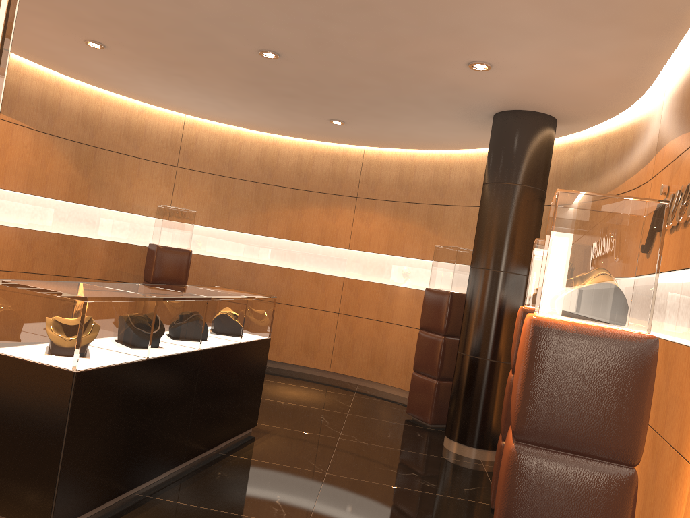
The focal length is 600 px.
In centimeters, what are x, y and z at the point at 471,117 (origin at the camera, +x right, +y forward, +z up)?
(130, 617, 146)

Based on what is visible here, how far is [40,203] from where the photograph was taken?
7.11m

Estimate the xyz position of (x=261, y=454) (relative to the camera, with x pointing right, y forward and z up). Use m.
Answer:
(-0.66, 4.76, -1.56)

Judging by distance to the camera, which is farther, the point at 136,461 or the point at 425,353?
the point at 425,353

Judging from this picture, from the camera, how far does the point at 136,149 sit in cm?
793

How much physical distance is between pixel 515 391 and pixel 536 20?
2.57m

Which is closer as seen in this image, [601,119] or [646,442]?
[646,442]

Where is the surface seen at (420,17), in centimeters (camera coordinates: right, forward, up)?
(51, 401, 162)

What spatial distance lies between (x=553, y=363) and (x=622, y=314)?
313mm

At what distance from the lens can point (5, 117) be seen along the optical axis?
6604 millimetres

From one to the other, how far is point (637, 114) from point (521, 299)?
6.27ft

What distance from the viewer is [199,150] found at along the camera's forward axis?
27.5 ft

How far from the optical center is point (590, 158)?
5966mm

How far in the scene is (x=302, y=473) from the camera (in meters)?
4.49

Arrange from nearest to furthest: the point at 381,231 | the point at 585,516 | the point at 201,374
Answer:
1. the point at 585,516
2. the point at 201,374
3. the point at 381,231

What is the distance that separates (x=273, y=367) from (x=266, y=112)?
11.8 feet

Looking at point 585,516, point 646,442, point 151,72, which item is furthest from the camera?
point 151,72

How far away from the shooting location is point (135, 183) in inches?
313

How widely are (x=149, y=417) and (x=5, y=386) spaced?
0.86 meters

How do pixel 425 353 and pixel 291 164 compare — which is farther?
pixel 291 164

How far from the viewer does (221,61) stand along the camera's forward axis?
5631mm

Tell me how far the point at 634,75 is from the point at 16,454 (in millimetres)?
4680

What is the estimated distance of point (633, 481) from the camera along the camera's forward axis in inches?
85.4
